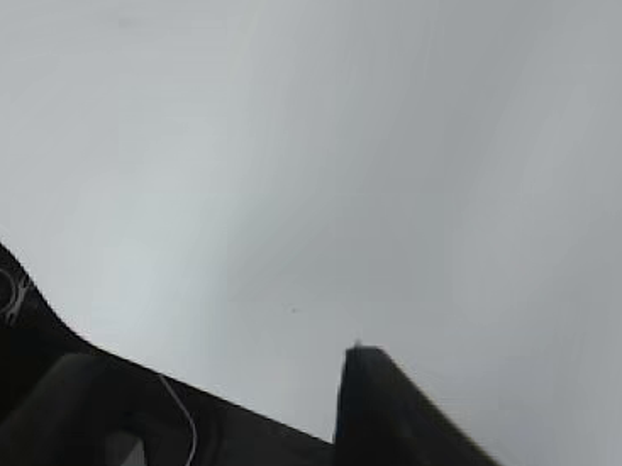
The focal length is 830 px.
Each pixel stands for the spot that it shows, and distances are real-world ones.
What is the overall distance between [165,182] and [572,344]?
15.3 cm

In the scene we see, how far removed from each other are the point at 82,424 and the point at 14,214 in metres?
0.22

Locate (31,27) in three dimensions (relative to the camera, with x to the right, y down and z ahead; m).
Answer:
(-0.102, -0.075, 0.299)

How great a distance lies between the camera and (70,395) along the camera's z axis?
0.10 m

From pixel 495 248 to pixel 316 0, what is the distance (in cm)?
10.8

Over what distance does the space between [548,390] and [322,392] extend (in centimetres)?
7.7

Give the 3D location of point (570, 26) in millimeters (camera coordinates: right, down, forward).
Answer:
(89, -72, 301)

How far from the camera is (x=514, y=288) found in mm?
298

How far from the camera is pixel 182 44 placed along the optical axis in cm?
29.9

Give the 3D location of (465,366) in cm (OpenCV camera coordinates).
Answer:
(5.4, 4.7, 29.7)

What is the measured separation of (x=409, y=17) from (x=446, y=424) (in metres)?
0.23

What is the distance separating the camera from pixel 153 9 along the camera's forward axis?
300 mm

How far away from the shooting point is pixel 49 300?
29.6 cm

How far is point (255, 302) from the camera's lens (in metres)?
0.30

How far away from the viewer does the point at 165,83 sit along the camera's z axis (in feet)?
0.98

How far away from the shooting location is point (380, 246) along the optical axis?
29.8 cm

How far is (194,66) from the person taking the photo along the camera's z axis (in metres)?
0.30

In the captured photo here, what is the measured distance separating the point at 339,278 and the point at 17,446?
21.5cm
